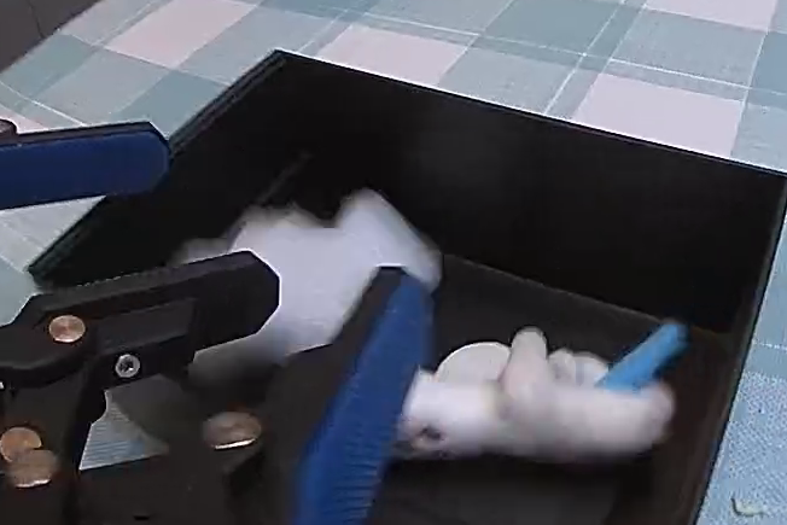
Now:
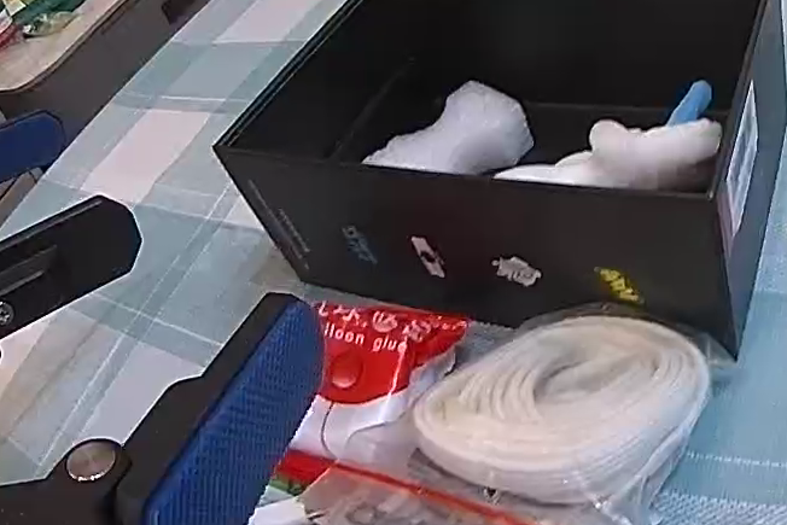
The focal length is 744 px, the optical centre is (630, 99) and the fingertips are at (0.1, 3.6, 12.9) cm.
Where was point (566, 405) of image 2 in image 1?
out of view
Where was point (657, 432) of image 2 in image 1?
out of view
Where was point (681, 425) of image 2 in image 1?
out of view
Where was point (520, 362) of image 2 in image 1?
out of view
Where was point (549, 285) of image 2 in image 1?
out of view
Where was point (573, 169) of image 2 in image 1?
[476, 398]
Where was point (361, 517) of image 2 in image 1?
out of view
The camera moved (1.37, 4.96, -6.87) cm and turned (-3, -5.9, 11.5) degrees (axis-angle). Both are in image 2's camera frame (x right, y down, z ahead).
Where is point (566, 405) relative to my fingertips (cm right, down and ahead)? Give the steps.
In image 1: out of view, so can't triangulate
Depth by eye: about 16.4 cm
Right of the camera: about -1.5 cm
Down from the camera: about 7.2 cm
From the fingertips = (right, down, depth) - fingertips = (-1.5, 7.2, 16.4) - (0.1, 3.6, 12.9) = (-1.6, 3.6, 3.5) cm
Between the fingers? no
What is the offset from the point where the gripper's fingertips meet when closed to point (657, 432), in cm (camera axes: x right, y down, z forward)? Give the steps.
In image 1: out of view, so can't triangulate
Depth by eye: about 16.7 cm
Right of the camera: about 0.6 cm
Down from the camera: about 8.1 cm
From the fingertips = (right, down, depth) - fingertips = (0.6, 8.1, 16.7) - (0.1, 3.6, 12.9) = (0.5, 4.5, 3.8) cm
Between the fingers? no
